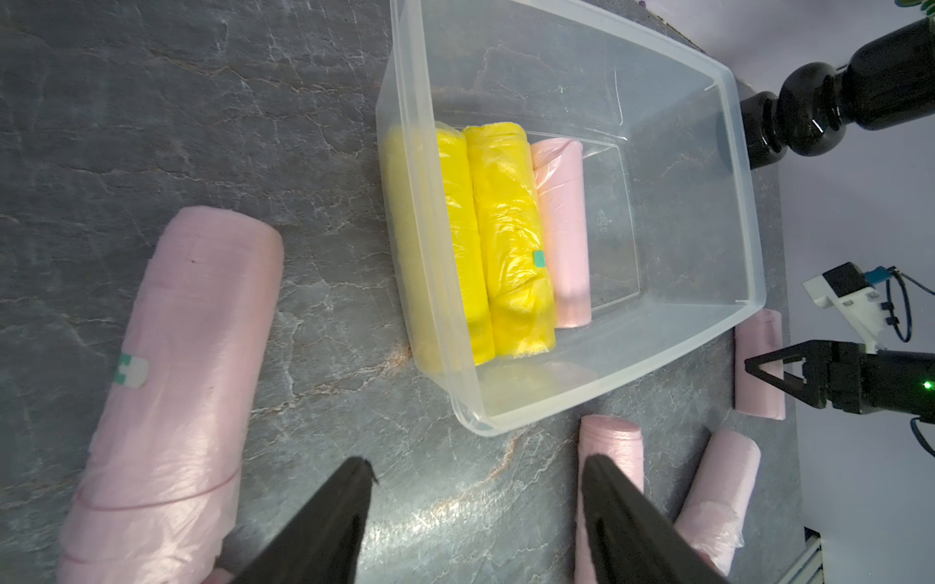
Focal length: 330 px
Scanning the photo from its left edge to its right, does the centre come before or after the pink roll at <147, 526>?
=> After
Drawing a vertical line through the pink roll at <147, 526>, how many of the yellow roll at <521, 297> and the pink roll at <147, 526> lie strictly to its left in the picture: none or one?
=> None
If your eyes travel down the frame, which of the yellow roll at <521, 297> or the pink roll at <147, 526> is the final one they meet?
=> The pink roll
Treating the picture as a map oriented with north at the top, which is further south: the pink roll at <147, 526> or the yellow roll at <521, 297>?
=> The pink roll
